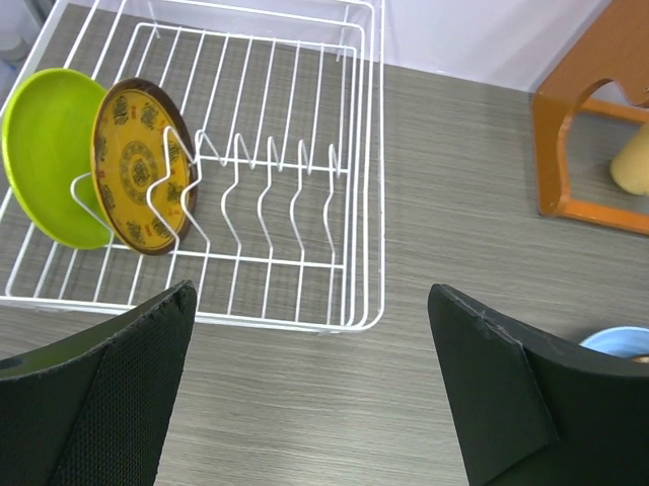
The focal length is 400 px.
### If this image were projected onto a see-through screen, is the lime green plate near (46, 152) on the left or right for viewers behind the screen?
Right

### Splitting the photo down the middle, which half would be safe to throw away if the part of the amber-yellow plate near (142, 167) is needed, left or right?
Right

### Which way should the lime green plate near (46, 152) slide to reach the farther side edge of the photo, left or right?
Right

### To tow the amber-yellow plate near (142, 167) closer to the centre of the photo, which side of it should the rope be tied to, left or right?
Right

